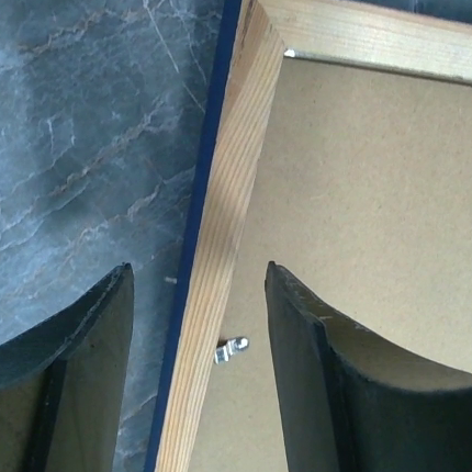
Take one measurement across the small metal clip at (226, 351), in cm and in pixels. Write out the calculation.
Real size ~ 1.6 cm
Opposite edges: (214, 359), (247, 338)
Size in the image = sqrt((247 - 214)**2 + (359 - 338)**2) = 39 px
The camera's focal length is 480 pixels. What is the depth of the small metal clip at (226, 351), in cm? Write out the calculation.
Distance from the camera = focal length * real size / size in the image = 480 * 1.6 / 39 = 19.7 cm
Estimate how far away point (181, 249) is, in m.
0.177
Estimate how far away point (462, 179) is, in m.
0.176
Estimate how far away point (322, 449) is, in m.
0.077
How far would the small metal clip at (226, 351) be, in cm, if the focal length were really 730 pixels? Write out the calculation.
Distance from the camera = focal length * real size / size in the image = 730 * 1.6 / 39 = 29.9 cm
